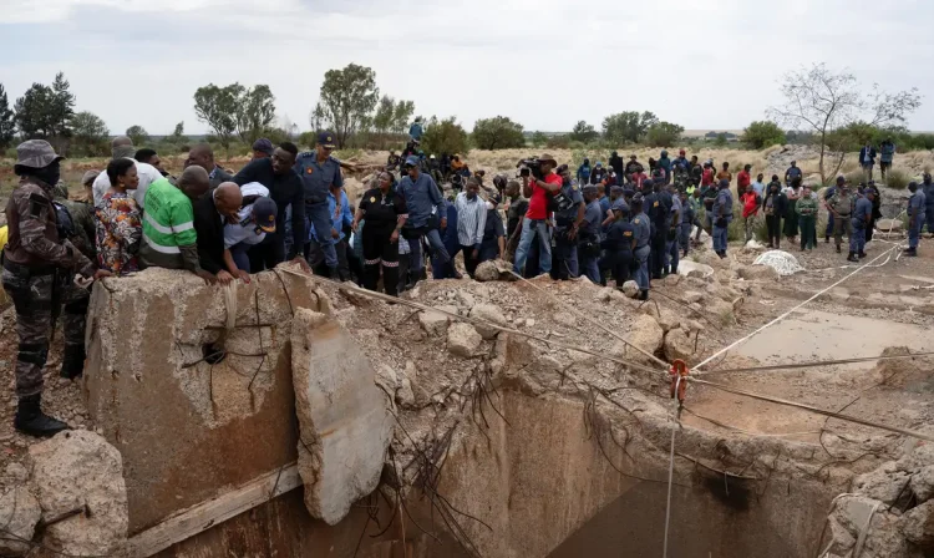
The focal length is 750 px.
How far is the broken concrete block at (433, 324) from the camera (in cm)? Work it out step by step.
Edges: (418, 321), (449, 321)
Actual size ≈ 29.0 cm
Apparent size = 449 - 418 = 31 px
Distance = focal length × actual size / apparent size = 750 × 29.0 / 31 = 701.6 cm
